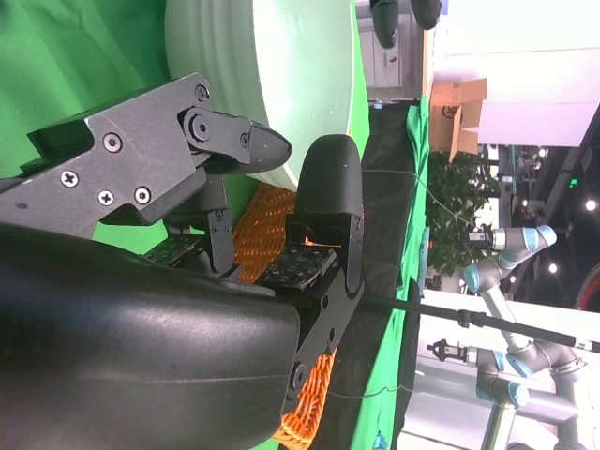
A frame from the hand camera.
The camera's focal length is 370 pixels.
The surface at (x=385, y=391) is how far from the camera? 0.89 meters
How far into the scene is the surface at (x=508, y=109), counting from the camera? 2.34 meters
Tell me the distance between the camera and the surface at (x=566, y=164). 4.64 meters
